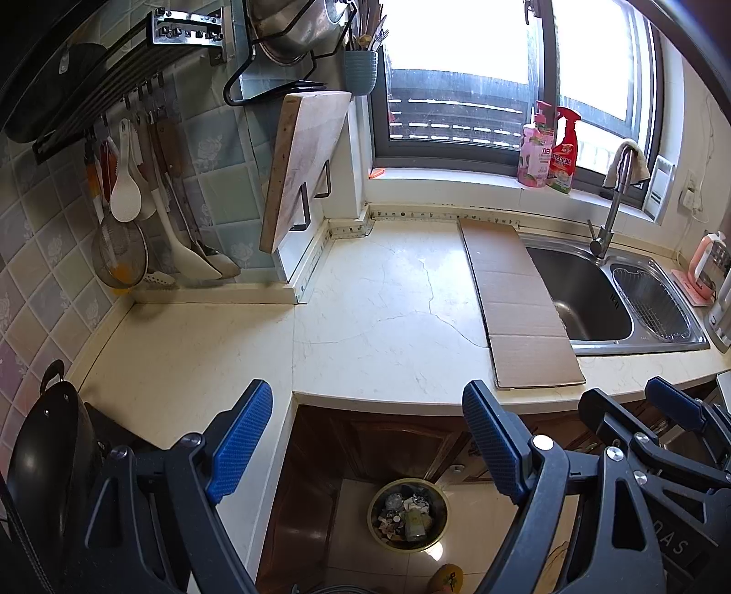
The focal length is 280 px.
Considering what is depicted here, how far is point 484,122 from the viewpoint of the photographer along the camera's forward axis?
26.50 inches

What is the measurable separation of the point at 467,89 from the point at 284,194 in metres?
0.706

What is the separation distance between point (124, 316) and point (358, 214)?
0.688 metres

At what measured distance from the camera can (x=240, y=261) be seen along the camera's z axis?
0.485 metres

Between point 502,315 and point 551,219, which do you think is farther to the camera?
point 551,219

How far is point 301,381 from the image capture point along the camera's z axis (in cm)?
40.4

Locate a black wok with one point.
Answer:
(41, 453)

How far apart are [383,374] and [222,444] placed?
1.113 ft

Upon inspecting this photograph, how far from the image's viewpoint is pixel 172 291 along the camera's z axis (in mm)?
545

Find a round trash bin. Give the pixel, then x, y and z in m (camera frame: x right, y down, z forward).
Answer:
[408, 514], at (0.147, 0.680, 0.747)

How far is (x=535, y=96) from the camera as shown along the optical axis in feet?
1.822

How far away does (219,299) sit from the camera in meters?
0.544

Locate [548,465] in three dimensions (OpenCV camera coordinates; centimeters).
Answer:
(5.4, 4.6, 6.0)

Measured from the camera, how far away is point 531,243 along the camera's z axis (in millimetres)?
658

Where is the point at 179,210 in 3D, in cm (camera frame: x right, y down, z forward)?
(-32.0, -17.2, 39.3)

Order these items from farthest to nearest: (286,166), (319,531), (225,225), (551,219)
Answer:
(551,219) > (319,531) > (225,225) > (286,166)

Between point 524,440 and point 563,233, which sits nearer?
point 524,440

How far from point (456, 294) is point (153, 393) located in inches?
23.60

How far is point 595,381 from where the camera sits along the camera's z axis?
34.1cm
